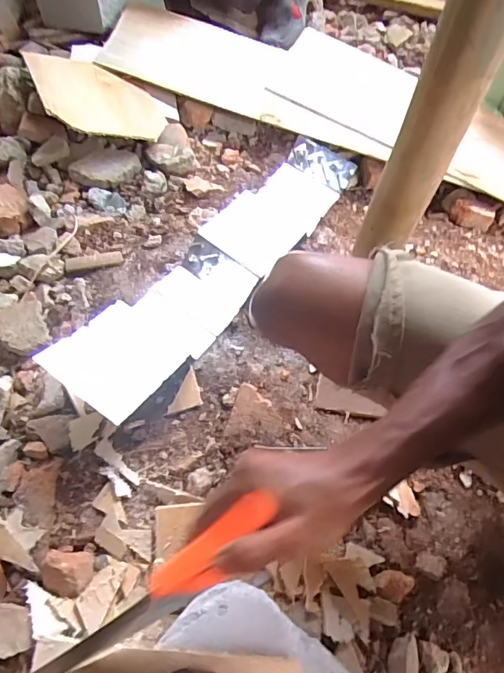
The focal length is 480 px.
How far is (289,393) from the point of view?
674 mm

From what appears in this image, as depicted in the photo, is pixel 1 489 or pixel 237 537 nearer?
pixel 237 537

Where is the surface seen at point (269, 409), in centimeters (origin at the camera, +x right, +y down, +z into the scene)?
(2.3, 9.7, 63.5)

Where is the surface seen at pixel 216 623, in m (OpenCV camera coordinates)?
(-0.032, 0.257, 0.425)

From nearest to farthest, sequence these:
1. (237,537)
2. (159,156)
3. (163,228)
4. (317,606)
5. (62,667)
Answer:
(237,537) → (62,667) → (317,606) → (163,228) → (159,156)

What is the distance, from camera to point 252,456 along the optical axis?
32.0 centimetres

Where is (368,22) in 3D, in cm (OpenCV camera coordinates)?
(31.6, -85.4, 129.6)

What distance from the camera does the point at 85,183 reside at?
32.81 inches

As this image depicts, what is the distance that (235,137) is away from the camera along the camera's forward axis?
101.9cm

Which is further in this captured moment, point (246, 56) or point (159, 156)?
point (246, 56)

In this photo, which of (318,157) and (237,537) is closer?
(237,537)

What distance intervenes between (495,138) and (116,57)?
0.794 meters

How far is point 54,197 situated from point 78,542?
0.576m

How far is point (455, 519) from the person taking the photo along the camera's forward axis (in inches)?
24.45

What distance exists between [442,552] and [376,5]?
1.354 meters

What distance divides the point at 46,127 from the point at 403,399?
808mm

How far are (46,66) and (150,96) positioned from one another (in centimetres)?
18.8

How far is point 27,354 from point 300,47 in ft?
2.837

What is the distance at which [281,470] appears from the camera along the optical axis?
31.7 cm

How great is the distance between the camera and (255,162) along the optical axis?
1.022m

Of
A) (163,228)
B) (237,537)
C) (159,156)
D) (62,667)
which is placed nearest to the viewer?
(237,537)

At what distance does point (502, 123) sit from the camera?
3.317 feet

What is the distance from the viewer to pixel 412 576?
576 millimetres
